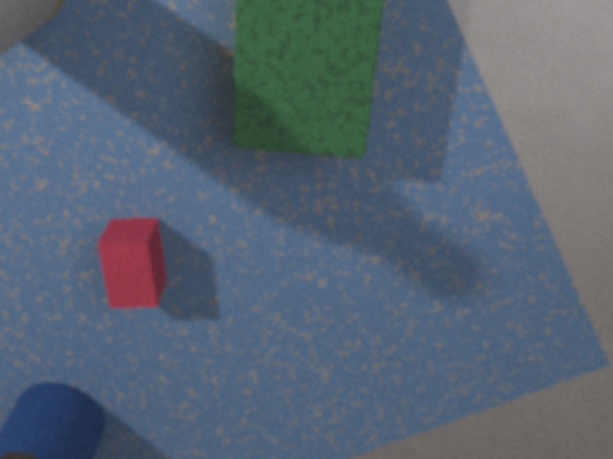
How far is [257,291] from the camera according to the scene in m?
0.494

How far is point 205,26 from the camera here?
16.16 inches

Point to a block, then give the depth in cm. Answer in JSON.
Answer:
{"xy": [132, 262], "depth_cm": 45.1}

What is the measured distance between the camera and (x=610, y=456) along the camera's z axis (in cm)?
55.2

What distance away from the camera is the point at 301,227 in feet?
1.540

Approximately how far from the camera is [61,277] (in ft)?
1.623

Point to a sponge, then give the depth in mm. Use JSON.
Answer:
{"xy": [306, 37], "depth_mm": 374}

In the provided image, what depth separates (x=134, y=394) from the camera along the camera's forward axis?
21.30 inches

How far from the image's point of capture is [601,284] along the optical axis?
48.1 cm

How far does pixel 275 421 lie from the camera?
0.548 m
